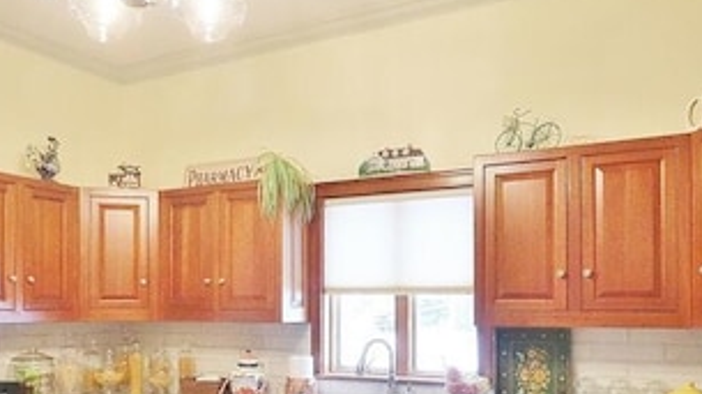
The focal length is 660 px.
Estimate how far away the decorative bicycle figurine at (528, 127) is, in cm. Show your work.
Opposite edges: (494, 139), (562, 139)
Physical size ≈ 32.5 cm
Size in the image = 562 - 494 = 68 px
Depth = focal length · physical size / size in the image = 660 · 32.5 / 68 = 315.4 cm
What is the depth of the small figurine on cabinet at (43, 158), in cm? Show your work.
Opposite edges: (48, 135), (48, 180)
Physical size ≈ 26.4 cm
Size in the image = 180 - 135 = 45 px
Depth = focal length · physical size / size in the image = 660 · 26.4 / 45 = 387.2 cm
